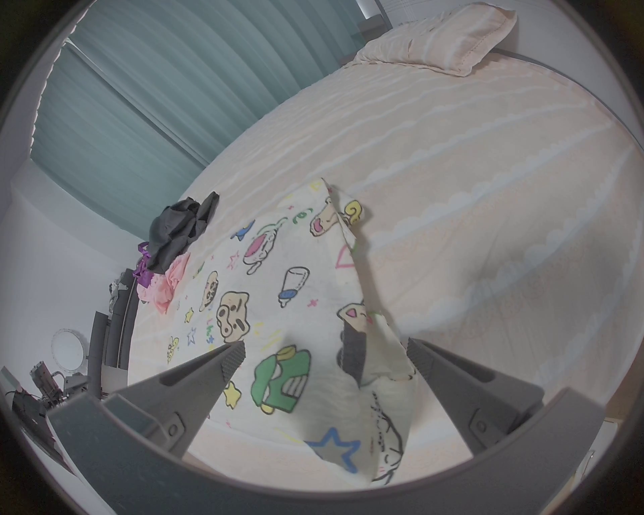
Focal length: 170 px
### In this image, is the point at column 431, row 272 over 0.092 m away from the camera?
Yes.

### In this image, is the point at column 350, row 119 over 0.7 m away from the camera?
No.

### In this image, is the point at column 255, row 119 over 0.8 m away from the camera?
Yes.

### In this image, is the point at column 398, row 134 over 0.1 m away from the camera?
Yes.

